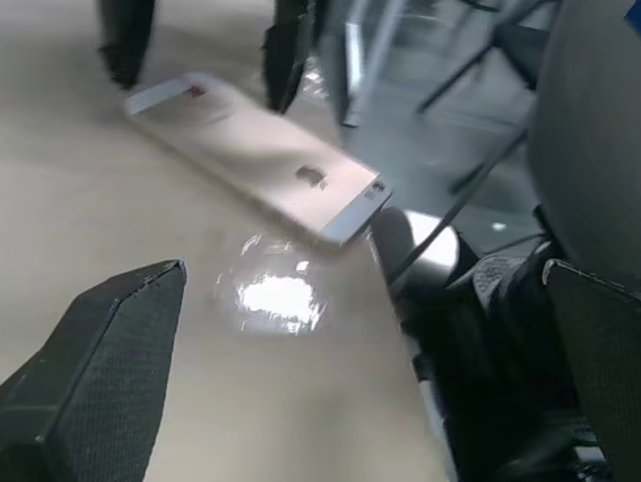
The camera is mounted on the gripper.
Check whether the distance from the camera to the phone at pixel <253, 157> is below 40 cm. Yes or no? Yes
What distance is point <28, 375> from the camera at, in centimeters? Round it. 6
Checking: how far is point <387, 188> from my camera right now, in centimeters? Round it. 24
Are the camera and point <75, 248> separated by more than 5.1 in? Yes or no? Yes
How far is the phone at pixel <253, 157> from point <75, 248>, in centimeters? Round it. 9
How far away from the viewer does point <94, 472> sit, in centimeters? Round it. 6
